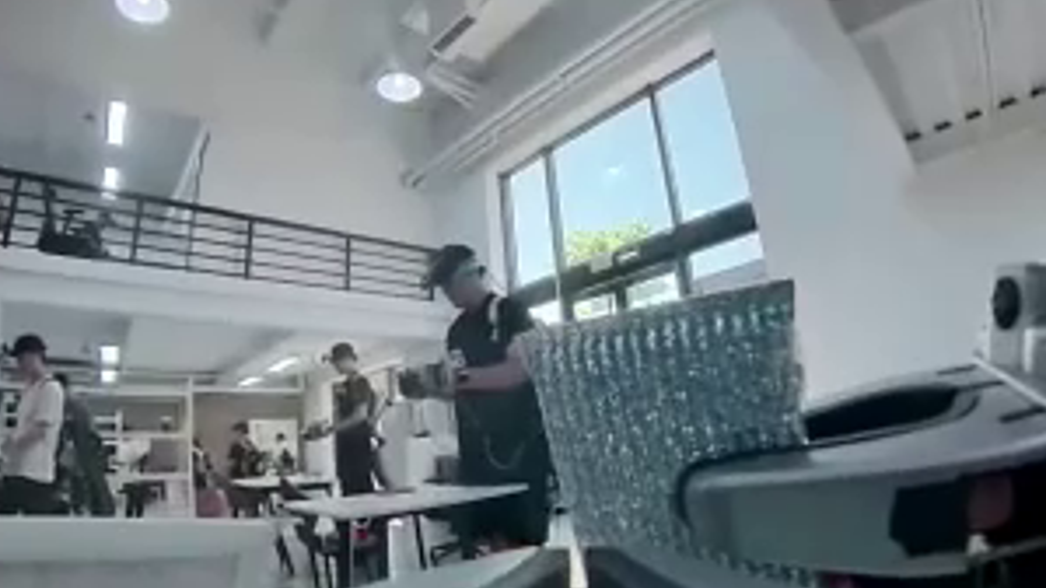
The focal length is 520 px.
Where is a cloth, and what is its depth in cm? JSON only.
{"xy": [673, 400], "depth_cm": 15.1}
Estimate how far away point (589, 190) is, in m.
5.960
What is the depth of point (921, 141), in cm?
336.9
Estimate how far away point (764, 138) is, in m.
4.228
